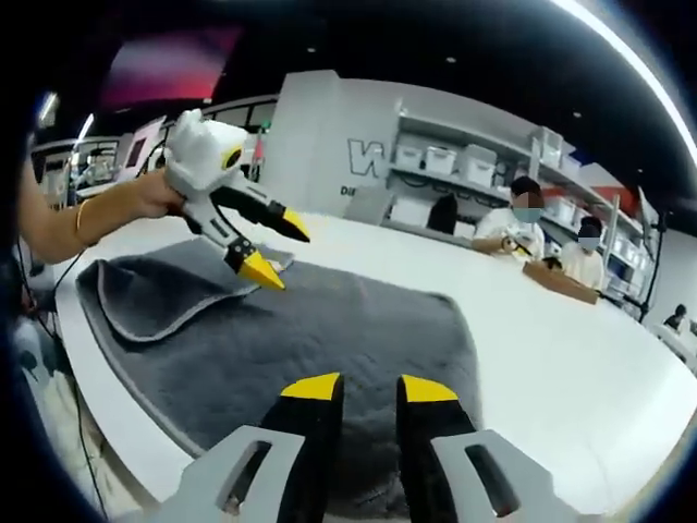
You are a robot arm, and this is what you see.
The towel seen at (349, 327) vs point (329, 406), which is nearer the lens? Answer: point (329, 406)
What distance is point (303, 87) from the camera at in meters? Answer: 2.251
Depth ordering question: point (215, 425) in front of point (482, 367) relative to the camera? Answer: yes
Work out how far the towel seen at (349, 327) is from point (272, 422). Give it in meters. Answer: 0.177
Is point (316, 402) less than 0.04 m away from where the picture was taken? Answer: no
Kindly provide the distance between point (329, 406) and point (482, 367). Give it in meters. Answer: 0.196
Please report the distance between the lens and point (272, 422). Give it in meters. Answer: 0.062
